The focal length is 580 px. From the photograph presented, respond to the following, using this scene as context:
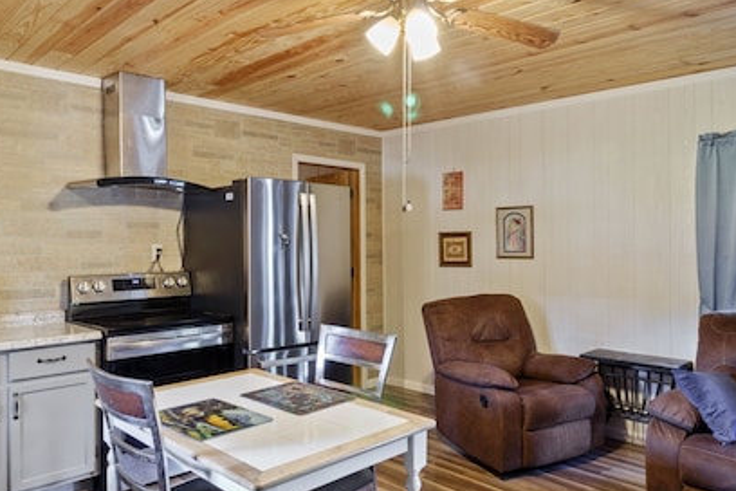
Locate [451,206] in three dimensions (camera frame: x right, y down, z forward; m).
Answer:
(0.74, -0.34, 5.16)

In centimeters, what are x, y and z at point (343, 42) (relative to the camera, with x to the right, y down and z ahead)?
(-13, -108, 310)

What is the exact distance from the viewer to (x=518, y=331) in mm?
4250

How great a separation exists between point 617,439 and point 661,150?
6.67 feet

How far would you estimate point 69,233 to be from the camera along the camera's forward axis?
3.71 meters

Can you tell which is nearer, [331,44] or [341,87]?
[331,44]

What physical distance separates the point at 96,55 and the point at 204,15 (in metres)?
0.98

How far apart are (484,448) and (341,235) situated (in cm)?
183

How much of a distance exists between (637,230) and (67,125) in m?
3.89

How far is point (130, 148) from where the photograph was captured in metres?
3.70

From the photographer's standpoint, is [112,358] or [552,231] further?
[552,231]

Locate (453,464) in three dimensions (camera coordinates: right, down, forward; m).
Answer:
(0.55, 1.40, 3.70)

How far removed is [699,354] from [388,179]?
3.16 m

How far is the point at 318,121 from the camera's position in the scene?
5.16 m

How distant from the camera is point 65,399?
3.14 meters

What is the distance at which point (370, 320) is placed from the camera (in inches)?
218

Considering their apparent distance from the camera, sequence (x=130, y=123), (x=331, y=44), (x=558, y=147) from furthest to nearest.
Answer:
(x=558, y=147), (x=130, y=123), (x=331, y=44)

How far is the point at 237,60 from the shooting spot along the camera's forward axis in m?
3.44

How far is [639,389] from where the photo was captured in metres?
3.92

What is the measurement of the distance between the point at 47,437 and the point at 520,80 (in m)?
3.55

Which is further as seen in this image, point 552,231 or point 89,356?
point 552,231

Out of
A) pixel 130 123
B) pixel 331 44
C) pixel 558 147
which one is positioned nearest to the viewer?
pixel 331 44

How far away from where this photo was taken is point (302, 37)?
3056mm
